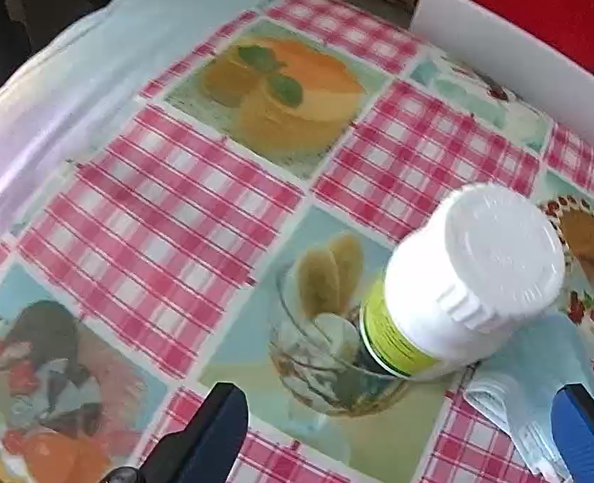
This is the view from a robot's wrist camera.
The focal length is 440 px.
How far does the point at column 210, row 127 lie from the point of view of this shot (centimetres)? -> The point at column 210, row 127 sits about 26.4cm away.
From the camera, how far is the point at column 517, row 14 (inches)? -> Approximately 12.3in.
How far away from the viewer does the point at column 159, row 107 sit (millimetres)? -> 268mm, roughly.
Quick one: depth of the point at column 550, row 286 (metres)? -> The camera is 0.125m from the point at column 550, row 286.
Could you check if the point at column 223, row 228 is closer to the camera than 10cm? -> No.
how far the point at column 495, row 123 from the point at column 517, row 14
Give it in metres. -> My estimate is 0.124m.
